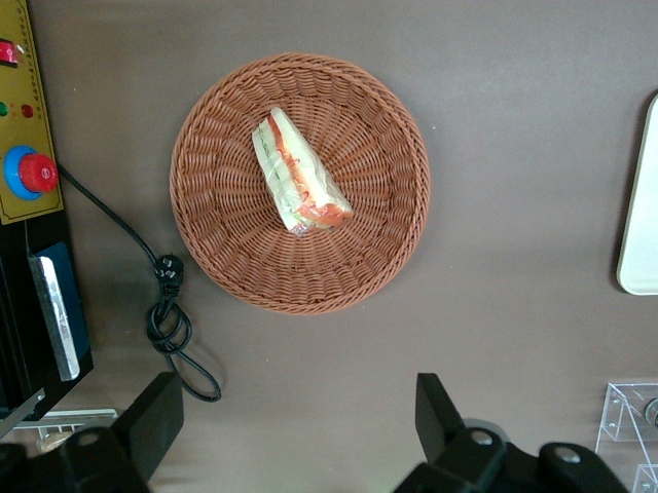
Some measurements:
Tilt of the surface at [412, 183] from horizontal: 63 deg
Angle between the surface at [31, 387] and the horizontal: 84 deg
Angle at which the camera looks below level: 75 deg
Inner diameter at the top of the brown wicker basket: 27.3 cm
